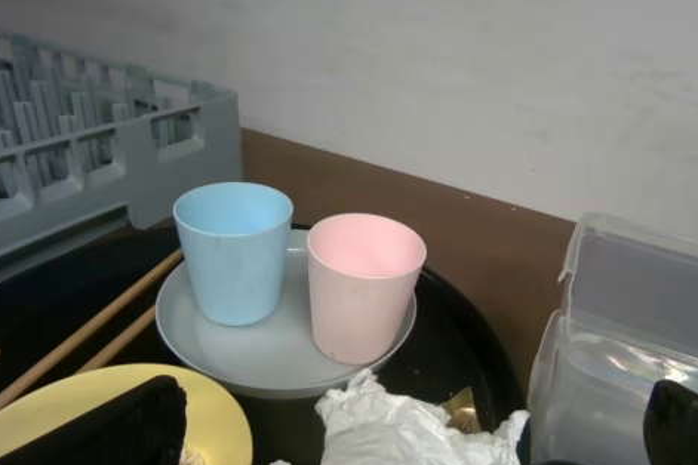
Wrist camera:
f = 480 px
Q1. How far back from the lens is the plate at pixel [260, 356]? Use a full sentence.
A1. The estimated depth of the plate at pixel [260, 356] from the camera is 329mm.

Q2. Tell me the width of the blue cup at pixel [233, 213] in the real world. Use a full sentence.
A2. The span of the blue cup at pixel [233, 213] from edge to edge is 64mm.

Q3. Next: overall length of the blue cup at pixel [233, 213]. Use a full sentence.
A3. At full length, the blue cup at pixel [233, 213] measures close to 103mm.

